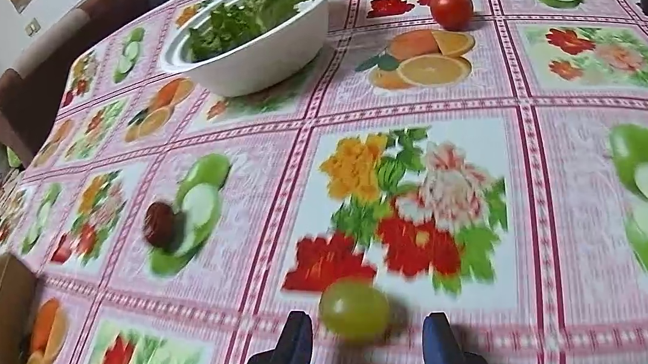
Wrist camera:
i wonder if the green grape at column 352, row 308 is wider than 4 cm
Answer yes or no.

no

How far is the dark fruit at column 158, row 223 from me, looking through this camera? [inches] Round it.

The camera is 7 in from the dark fruit at column 158, row 223.

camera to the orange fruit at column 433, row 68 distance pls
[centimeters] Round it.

Somewhere near 22 cm.

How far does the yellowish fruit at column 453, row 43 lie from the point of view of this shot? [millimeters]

232 mm.

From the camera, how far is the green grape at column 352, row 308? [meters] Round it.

About 0.13 m from the camera.

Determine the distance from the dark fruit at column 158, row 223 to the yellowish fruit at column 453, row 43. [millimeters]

My estimate is 222 mm.

